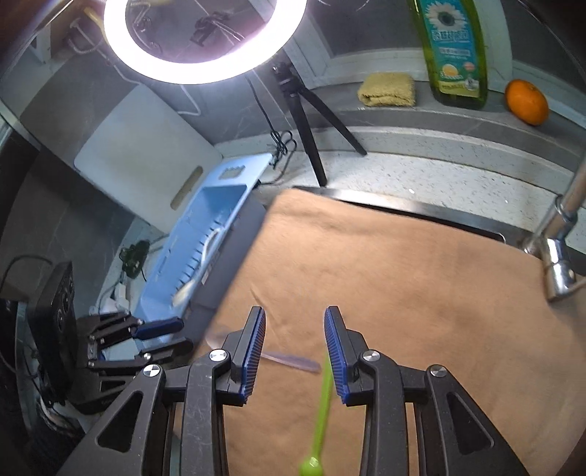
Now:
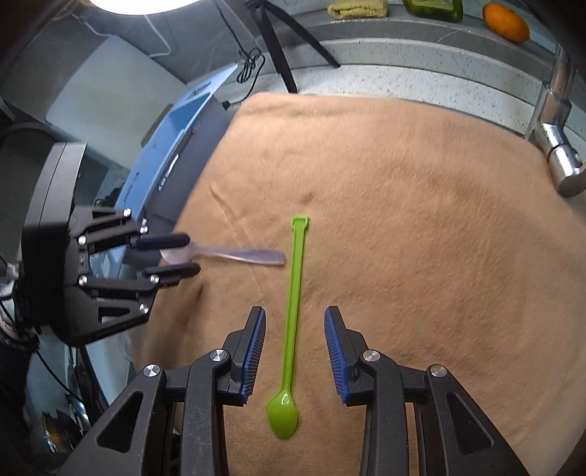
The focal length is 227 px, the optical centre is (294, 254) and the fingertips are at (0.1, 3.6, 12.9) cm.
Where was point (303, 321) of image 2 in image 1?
[331, 412]
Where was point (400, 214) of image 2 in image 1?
[412, 340]
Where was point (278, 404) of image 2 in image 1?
[308, 465]
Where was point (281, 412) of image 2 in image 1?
[310, 470]
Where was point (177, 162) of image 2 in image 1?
[218, 258]
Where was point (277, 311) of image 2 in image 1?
[312, 404]
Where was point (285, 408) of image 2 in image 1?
[313, 468]
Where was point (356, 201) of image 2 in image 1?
[378, 328]
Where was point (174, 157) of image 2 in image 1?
[216, 254]
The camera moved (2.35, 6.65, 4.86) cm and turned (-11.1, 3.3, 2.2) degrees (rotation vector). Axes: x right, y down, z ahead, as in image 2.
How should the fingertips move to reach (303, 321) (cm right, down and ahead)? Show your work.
Same point in image 1: (331, 412)
Lens distortion: too large to triangulate
Depth by eye: about 15.5 cm
Right of the camera = (x - centre x) * depth / focal length = (303 - 294) * 15.5 / 227 = 0.6 cm
Down from the camera = (y - centre y) * depth / focal length = (321 - 254) * 15.5 / 227 = 4.6 cm
From the fingertips = (right, down, depth) - fingertips = (0.6, 4.6, 15.5) - (0.1, 3.6, 12.9) = (0.5, 1.0, 2.6) cm
Between the fingers? no
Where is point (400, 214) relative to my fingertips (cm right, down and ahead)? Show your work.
Same point in image 1: (412, 340)
Lens distortion: too large to triangulate
Depth by eye: about 14.3 cm
Right of the camera: about 7.4 cm
Down from the camera: about -2.8 cm
From the fingertips = (right, down, depth) - fingertips = (7.4, -2.8, 14.3) - (0.1, 3.6, 12.9) = (7.3, -6.4, 1.4) cm
Between the fingers? no
